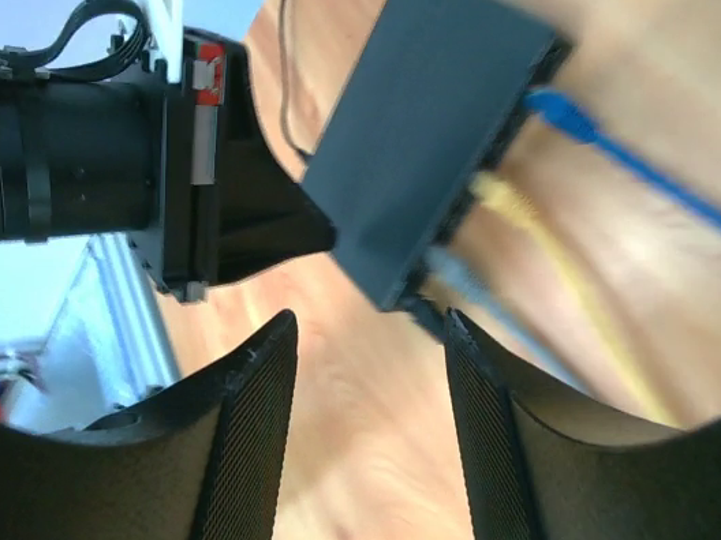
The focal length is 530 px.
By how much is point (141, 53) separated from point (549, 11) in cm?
17.9

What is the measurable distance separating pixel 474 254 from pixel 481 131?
0.207 feet

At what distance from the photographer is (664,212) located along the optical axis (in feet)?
0.675

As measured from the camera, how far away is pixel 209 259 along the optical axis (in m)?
0.211

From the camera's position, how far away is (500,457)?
84mm

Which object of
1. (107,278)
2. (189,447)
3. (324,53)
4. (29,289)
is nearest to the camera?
(189,447)

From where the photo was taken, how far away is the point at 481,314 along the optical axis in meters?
0.265

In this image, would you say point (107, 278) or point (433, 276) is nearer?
point (433, 276)

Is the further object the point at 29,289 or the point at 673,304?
the point at 29,289

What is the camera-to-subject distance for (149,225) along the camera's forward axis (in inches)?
7.75

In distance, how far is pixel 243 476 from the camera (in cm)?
9.1

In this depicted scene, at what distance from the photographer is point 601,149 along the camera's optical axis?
0.727 feet

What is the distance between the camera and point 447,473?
11.03 inches

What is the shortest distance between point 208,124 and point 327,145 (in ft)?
0.417

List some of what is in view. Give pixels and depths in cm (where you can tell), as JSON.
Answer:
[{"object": "black plug", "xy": [425, 317], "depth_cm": 26.8}, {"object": "blue cable", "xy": [627, 167]}]

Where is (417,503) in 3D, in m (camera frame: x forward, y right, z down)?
(0.294, 0.031, 0.128)

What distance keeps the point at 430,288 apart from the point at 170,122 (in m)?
0.162

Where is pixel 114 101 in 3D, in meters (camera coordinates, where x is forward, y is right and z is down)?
(0.179, -0.084, -0.058)
